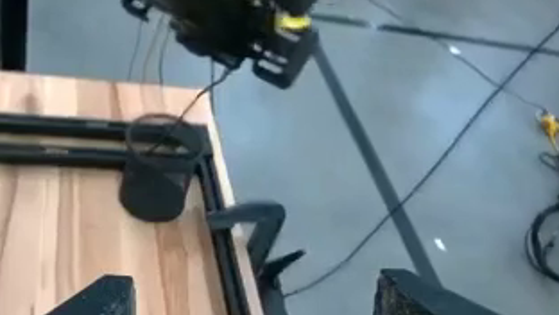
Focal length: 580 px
### Tell me how far into the scene the spot at x=146, y=233 sits, measured from the camera. Use a full sentence.
The z-distance from the camera to the spot at x=146, y=233 is 0.67m.

### the depth at the spot at x=212, y=265? Use a full sentence.
The estimated depth of the spot at x=212, y=265 from the camera is 0.67m.

### I wonder if the spot at x=398, y=156 is further away from the camera than the spot at x=325, y=11.
no

### Estimate the camera's range to the spot at x=214, y=297. Use a full sentence.
The spot at x=214, y=297 sits 0.64m from the camera.

### At what distance from the camera does the spot at x=497, y=299 appear? Use a full sentence.
The spot at x=497, y=299 is at a depth of 2.05m.

